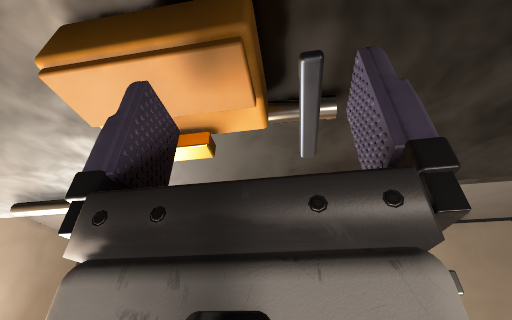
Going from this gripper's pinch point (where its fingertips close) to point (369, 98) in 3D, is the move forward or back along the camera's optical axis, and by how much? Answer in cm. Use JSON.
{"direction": "back", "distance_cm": 3.2}

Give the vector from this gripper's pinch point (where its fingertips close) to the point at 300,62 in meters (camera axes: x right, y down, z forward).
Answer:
(0.026, -0.022, 0.013)

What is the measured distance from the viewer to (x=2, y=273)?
8.352 ft

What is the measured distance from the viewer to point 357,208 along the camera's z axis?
0.199ft

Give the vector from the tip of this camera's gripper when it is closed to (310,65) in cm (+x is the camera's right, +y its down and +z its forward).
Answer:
(3.2, -2.1, 1.3)

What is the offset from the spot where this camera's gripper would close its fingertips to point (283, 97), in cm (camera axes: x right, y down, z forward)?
(2.7, -2.7, 11.2)

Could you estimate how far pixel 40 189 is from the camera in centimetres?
39.6

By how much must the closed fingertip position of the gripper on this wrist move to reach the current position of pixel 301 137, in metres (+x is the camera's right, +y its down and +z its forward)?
(0.037, 0.015, 0.068)

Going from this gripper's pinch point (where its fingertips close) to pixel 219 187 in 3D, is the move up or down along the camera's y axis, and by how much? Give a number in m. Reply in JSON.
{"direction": "down", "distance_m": 0.040}

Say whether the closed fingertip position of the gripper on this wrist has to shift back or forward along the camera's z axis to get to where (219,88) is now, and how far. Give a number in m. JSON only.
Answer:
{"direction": "forward", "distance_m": 0.036}

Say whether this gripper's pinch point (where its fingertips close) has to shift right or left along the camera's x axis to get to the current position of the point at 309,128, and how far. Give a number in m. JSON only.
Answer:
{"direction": "right", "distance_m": 0.041}

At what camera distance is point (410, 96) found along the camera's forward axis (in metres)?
0.085

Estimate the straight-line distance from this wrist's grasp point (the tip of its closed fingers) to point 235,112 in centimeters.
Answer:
6.7

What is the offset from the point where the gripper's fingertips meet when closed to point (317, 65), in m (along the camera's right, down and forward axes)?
(0.036, -0.021, 0.013)

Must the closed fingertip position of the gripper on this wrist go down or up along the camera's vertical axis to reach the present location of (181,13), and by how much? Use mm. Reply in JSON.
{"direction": "up", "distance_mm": 59}

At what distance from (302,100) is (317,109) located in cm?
1.4

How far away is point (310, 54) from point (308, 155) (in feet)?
0.311

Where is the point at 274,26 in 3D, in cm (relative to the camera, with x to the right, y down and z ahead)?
(1.3, -9.7, 18.3)

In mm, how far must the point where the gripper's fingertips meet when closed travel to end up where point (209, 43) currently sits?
44
